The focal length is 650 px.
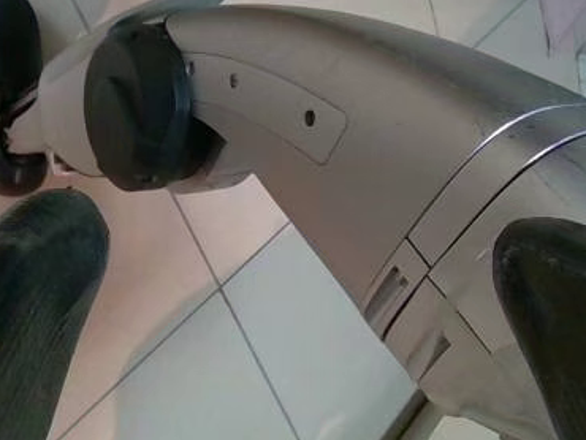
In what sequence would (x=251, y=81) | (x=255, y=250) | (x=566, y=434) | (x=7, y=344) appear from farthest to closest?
(x=255, y=250) > (x=251, y=81) > (x=566, y=434) > (x=7, y=344)

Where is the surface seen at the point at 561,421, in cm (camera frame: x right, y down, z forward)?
(3.7, 2.8, 9.5)

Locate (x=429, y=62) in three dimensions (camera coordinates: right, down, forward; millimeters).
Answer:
(40, -46, 189)

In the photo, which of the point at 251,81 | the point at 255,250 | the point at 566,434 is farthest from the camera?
the point at 255,250

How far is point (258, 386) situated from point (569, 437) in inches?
31.27

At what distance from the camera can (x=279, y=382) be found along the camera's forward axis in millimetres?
882

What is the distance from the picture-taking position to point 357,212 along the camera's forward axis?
0.641ft

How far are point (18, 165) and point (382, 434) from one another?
74.1 centimetres

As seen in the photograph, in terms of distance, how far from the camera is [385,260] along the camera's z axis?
0.616 feet

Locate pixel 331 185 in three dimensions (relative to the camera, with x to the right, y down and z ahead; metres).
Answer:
(0.012, -0.011, 0.203)

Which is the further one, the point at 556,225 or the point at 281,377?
the point at 281,377

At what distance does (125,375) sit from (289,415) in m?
0.277

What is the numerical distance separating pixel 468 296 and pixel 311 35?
10.3 cm

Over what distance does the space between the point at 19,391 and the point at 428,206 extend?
4.91 inches

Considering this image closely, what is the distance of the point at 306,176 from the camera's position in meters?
0.213

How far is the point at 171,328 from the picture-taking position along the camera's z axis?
74.8 cm

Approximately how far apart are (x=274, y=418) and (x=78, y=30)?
1.854 ft

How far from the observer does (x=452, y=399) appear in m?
0.178

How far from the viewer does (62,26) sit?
0.587 meters

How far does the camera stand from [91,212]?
0.098m

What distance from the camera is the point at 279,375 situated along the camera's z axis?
88.0 cm

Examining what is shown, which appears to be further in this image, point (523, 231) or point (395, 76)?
point (395, 76)

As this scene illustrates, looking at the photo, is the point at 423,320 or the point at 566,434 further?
the point at 423,320
